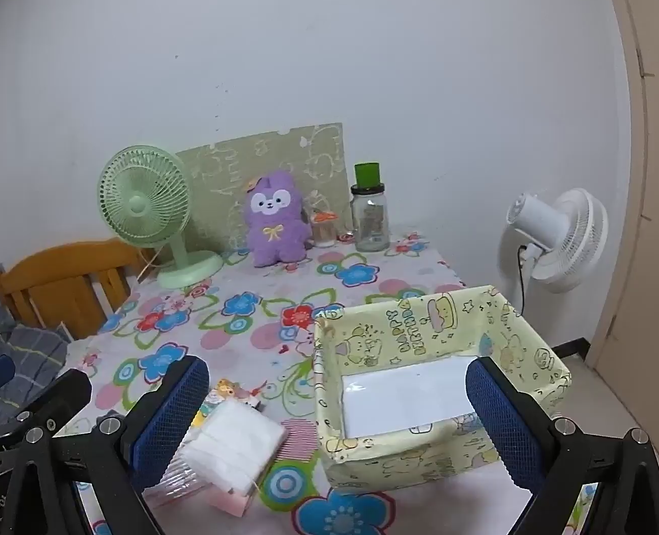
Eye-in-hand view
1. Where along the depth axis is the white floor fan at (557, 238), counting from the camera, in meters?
approx. 0.62 meters
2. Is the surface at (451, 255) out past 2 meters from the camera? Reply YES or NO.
NO
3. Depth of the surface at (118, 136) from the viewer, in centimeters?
approx. 64 centimeters
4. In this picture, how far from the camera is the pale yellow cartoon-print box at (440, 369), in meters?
approx. 0.32 meters
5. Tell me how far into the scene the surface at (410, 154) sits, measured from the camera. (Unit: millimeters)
approx. 722 millimeters
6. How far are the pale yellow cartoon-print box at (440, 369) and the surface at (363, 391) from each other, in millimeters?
approx. 90 millimeters
